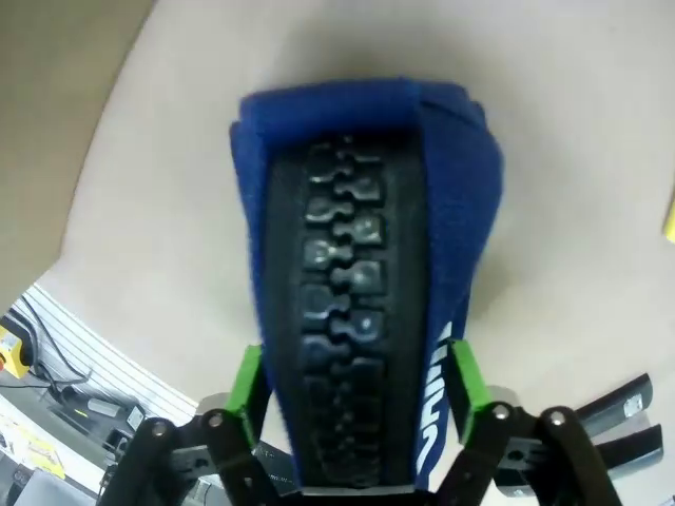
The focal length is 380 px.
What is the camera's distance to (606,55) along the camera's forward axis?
95mm

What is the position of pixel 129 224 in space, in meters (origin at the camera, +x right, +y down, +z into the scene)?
(-0.098, -0.017, 0.159)

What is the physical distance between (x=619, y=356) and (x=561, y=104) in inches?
5.62

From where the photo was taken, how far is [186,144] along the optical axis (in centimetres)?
13.6

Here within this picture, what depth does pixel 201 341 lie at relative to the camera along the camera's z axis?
193mm

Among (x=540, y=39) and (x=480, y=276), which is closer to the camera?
(x=540, y=39)

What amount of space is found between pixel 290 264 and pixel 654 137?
0.145m

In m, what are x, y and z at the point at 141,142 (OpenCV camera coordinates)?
(-0.081, -0.049, 0.137)

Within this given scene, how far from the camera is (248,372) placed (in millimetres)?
129

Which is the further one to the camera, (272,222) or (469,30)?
(469,30)

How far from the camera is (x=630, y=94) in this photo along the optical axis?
100 mm

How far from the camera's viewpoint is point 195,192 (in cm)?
14.7

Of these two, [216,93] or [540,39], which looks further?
[216,93]

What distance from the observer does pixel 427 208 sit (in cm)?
6.9

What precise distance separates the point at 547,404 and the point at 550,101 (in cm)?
16.7

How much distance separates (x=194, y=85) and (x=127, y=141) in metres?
0.041

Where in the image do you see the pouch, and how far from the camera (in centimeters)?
[348, 264], 7.0 centimeters

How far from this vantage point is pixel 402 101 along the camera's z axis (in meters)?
0.073
